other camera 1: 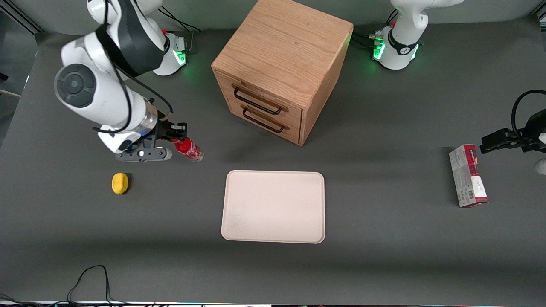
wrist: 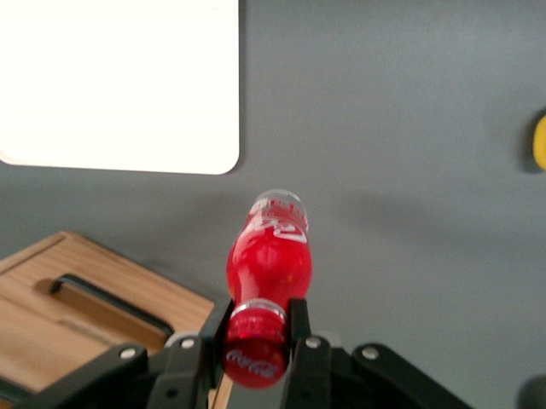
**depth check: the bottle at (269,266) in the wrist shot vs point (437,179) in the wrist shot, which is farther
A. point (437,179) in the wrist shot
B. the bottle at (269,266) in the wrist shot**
A

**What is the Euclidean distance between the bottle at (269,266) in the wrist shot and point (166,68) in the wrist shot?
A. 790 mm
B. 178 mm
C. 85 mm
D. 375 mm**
D

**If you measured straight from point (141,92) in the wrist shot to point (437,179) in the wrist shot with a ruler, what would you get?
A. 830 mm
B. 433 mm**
B

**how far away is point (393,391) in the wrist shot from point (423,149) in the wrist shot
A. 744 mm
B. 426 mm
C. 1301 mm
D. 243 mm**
B

